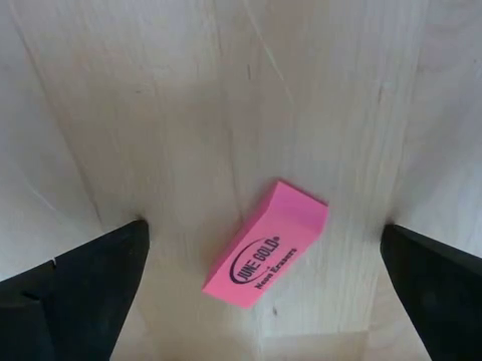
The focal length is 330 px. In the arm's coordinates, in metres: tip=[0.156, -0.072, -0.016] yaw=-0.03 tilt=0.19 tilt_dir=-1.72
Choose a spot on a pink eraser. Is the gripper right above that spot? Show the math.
Pink eraser: pixel (265, 253)
Going straight down, the gripper lands at: (265, 240)
Error right in the image: about 0.000 m
Error up in the image: about 0.000 m
Image right, in the arm's axes = (cos(yaw), sin(yaw)) = (cos(-0.03), sin(-0.03)) = (1.000, -0.030)
Image up, in the arm's axes = (-sin(yaw), cos(yaw)) = (0.030, 1.000)
Move = error right * image right + error up * image up = 0.000 * (1.000, -0.030) + 0.000 * (0.030, 1.000) = (0.000, 0.000) m
Target = tip + move = (0.156, -0.072) + (0.000, 0.000) = (0.156, -0.072) m
Distance to move = sqrt(0.000^2 + 0.000^2) = 0.000 m
Lined up (within 0.02 m)? 0.000 < 0.02, so yes
